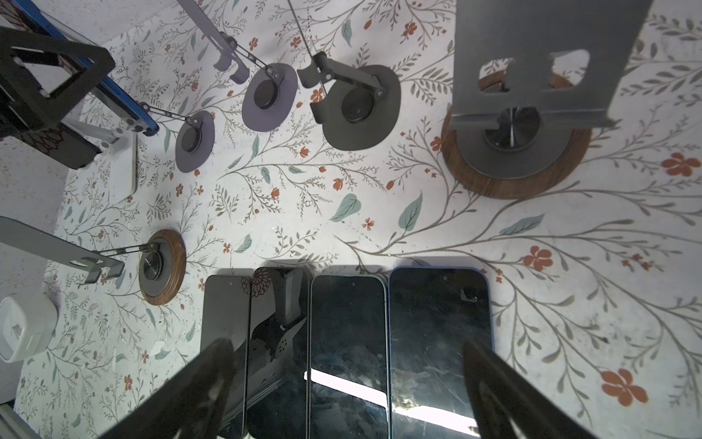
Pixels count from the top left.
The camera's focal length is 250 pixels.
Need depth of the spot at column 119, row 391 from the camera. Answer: 33.6 cm
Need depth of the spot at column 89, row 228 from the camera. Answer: 44.5 cm
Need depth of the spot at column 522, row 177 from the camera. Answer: 17.2 cm
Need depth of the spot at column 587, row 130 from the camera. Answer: 16.4 cm
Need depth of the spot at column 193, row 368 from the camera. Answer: 7.7 cm
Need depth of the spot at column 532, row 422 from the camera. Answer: 6.1 cm
